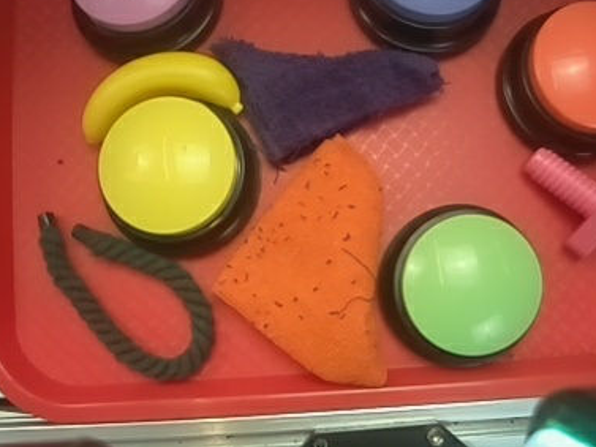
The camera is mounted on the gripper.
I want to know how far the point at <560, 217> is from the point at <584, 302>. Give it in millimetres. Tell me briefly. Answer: Just about 51 millimetres.
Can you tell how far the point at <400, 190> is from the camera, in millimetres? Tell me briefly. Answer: Approximately 295 millimetres.
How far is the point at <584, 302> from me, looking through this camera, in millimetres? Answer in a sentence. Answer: It's roughly 281 millimetres from the lens.
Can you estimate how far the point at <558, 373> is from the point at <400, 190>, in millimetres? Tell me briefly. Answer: ~134 millimetres
